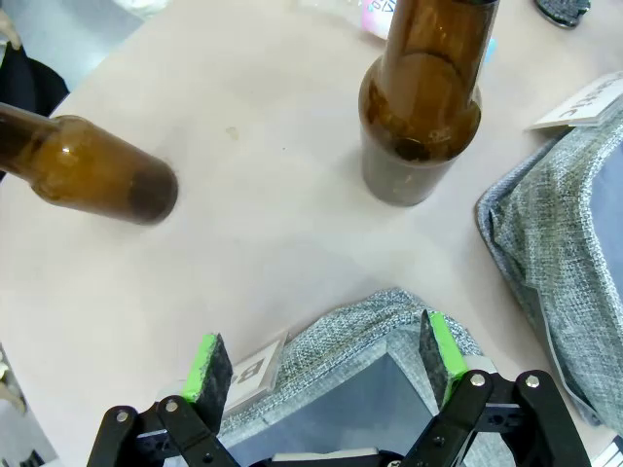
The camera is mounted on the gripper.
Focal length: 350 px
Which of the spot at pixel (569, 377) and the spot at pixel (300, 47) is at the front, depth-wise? The spot at pixel (569, 377).
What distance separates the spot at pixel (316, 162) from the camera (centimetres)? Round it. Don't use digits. Twenty-five centimetres.
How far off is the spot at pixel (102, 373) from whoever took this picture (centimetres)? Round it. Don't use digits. Twenty-six centimetres.
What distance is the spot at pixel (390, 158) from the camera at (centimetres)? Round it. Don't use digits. Fourteen centimetres.
